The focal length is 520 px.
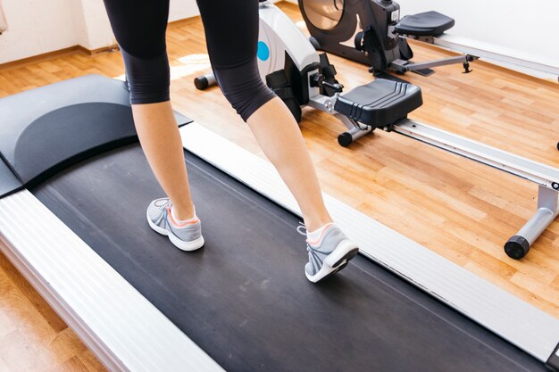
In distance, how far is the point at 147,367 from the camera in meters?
1.08

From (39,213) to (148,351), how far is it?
2.11 ft

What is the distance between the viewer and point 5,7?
108 inches

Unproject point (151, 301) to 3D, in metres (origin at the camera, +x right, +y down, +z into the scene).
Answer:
(-0.31, 0.28, 1.26)

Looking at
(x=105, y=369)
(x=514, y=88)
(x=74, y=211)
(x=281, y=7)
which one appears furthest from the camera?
(x=281, y=7)

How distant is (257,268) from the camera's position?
4.44 ft

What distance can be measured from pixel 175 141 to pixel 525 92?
211cm

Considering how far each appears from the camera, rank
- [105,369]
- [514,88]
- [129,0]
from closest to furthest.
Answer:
[129,0] → [105,369] → [514,88]

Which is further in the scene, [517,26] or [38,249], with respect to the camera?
[517,26]

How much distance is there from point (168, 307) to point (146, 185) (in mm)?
546

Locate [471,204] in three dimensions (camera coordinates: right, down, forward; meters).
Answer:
(0.67, 0.07, 1.83)

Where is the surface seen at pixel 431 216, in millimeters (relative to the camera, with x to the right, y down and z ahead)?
(515, 103, 1773)

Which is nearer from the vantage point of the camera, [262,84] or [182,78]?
[262,84]

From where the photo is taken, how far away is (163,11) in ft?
3.40

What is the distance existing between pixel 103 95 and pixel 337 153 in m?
0.95

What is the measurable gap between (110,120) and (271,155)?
3.29ft

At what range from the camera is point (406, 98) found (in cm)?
190

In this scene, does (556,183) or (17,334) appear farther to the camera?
(556,183)

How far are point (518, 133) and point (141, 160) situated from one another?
1590 mm

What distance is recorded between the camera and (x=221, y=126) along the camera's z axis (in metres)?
2.31

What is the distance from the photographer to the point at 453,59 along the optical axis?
257 cm

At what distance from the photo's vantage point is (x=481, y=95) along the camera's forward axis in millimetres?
2615

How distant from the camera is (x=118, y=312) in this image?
3.95ft
